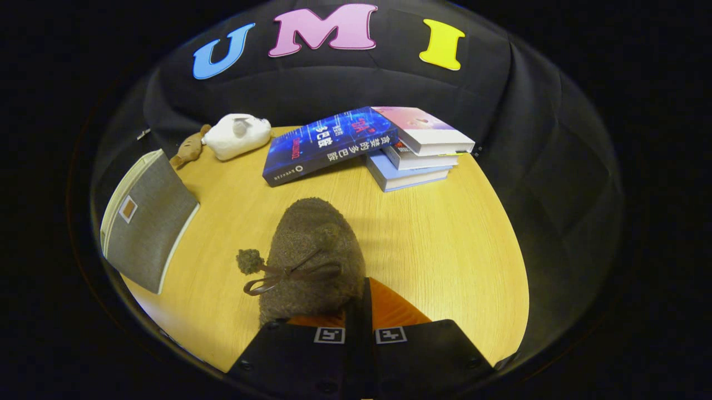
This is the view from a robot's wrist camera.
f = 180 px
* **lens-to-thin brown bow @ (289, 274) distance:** 10.8 centimetres
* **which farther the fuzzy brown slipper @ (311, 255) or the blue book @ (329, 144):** the blue book
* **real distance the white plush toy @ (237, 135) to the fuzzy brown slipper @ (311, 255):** 42.5 centimetres
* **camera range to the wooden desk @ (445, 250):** 25.5 centimetres
